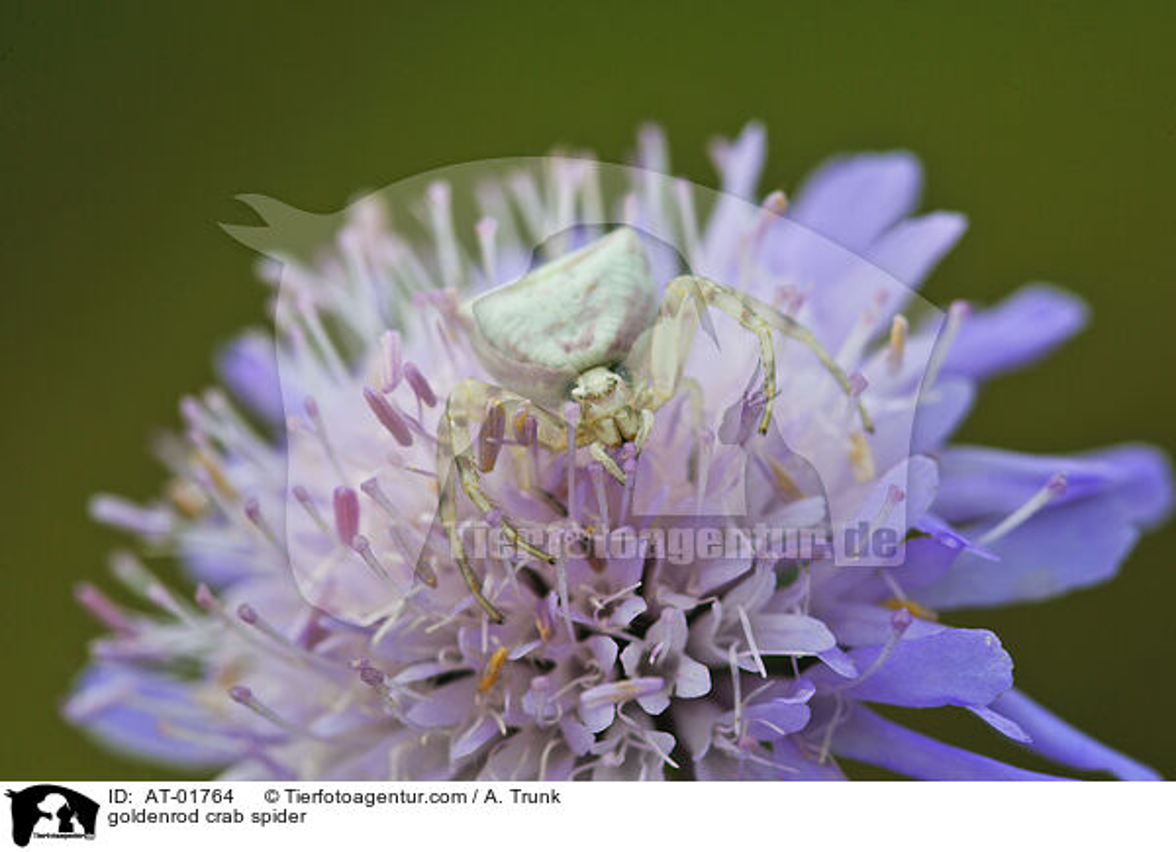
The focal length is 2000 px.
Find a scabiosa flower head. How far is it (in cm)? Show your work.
Pixel: (630, 541)
Edges: (81, 588), (1155, 455)
Span in pixels = √((1155 - 81)² + (588 - 455)²) = 1082 px
True span ≈ 3.2 cm
Depth = focal length · true span / span in pixels = 2000 · 3.2 / 1082 = 5.9 cm
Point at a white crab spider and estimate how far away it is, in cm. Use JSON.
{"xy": [587, 365], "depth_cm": 5.7}
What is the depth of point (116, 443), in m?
0.079
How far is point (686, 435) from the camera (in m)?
0.059
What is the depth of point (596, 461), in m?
0.057
